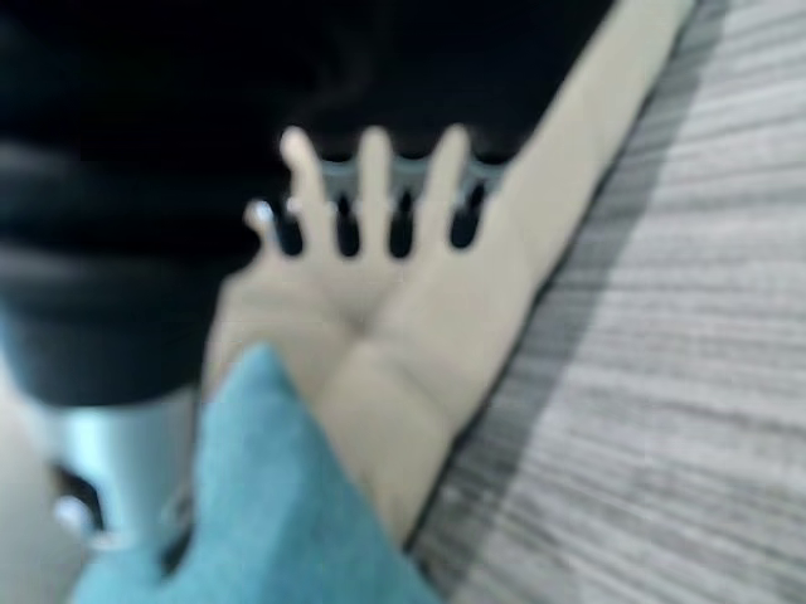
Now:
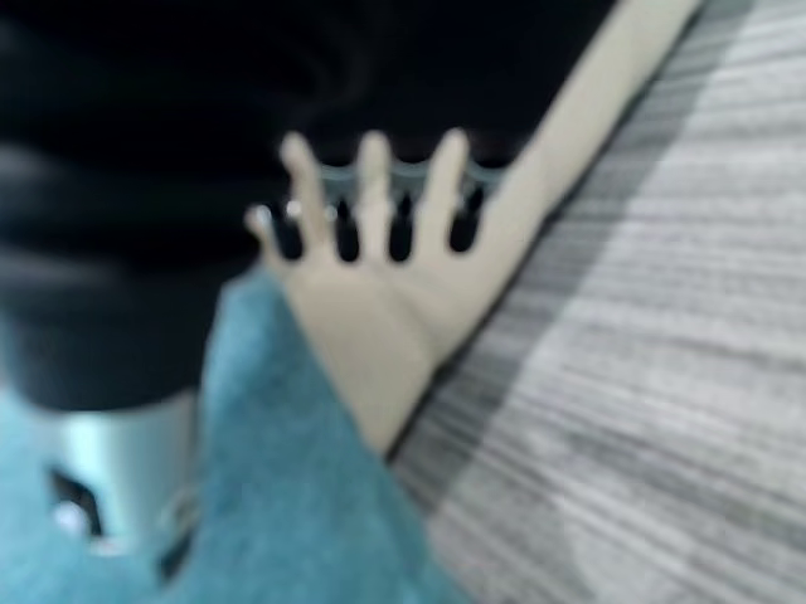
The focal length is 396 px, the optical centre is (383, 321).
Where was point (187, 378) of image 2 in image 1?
on the gripper
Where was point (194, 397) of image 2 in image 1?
on the gripper
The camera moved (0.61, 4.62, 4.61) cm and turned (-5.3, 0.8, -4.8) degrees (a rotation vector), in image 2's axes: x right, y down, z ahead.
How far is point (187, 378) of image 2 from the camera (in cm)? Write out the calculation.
Match in image 1: it moves with the camera, so can't triangulate
Depth ≈ 8.6 cm
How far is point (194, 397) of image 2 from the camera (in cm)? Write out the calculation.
Match in image 1: it moves with the camera, so can't triangulate
Depth ≈ 9.9 cm
